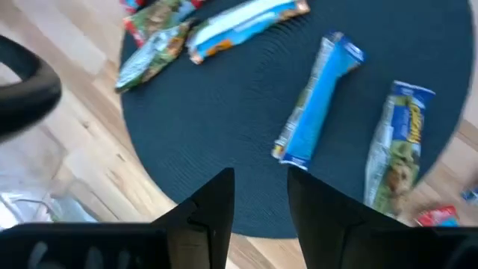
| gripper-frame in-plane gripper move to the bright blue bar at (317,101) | Right by 0.065 m / up by 0.007 m |
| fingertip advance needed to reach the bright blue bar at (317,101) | 0.140 m |
